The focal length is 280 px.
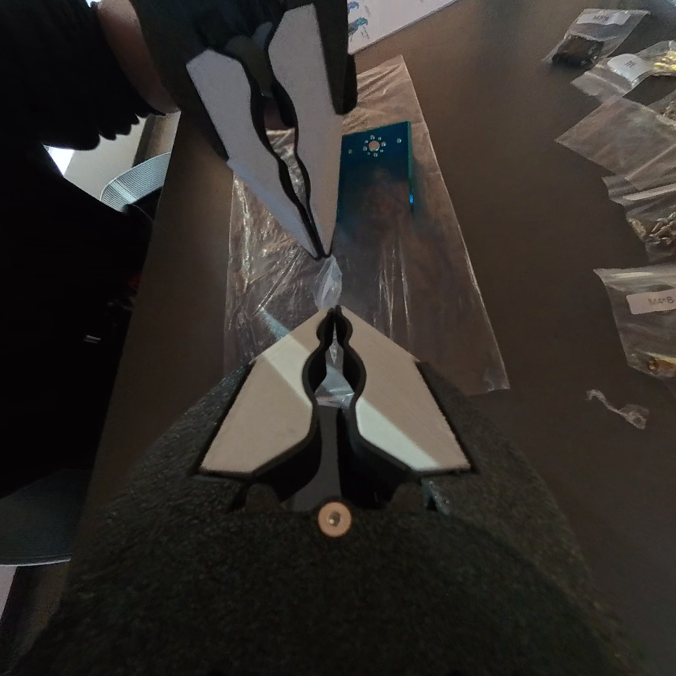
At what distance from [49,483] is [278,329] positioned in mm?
344

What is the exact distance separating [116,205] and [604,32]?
2.255 ft

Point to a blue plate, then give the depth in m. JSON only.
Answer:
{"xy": [378, 175], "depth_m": 0.221}

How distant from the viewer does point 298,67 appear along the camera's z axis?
0.415ft

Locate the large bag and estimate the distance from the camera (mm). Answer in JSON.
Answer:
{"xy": [402, 256], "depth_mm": 190}

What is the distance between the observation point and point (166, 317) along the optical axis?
23.6 cm

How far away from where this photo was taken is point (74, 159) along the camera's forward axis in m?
1.507

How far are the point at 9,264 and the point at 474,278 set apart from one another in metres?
0.367

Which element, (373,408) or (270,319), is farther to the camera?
(270,319)

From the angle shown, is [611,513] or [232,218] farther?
[232,218]

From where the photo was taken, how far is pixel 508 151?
0.637 ft

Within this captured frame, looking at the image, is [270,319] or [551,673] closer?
[551,673]

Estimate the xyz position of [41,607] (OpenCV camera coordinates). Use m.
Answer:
(-1.046, 0.950, 0.999)

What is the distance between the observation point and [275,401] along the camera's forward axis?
81 millimetres

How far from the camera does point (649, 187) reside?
0.158 metres

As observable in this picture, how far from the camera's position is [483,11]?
0.821 feet

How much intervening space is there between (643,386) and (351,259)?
0.549 ft

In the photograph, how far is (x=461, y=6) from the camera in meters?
0.261

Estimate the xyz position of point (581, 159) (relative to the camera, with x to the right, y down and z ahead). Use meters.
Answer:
(0.151, -0.111, 0.176)
